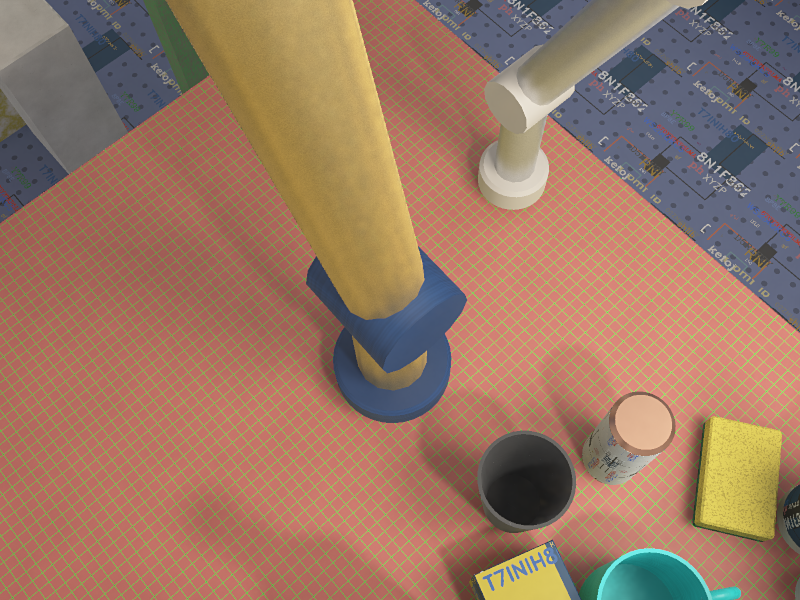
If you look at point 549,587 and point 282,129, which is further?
point 549,587

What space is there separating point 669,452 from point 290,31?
0.64 metres

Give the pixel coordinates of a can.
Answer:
[628,438]

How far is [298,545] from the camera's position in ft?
2.62

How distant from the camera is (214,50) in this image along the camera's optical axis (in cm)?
31.7

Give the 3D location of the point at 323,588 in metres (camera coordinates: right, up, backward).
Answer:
(-0.069, -0.259, -0.784)

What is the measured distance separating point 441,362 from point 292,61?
529mm

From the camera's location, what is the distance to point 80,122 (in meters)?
1.79

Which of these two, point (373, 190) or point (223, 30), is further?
point (373, 190)

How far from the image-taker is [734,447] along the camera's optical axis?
798 millimetres

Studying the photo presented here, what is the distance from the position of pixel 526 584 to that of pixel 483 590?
35mm

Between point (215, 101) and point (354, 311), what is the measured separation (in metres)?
0.45

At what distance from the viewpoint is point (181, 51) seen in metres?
1.69

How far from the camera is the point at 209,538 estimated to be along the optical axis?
2.632ft

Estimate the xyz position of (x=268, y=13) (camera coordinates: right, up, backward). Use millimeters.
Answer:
(-44, 97, -296)

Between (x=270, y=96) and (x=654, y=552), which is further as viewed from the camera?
(x=654, y=552)

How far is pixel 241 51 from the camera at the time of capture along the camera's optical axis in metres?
0.31

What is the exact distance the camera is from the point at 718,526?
0.77m
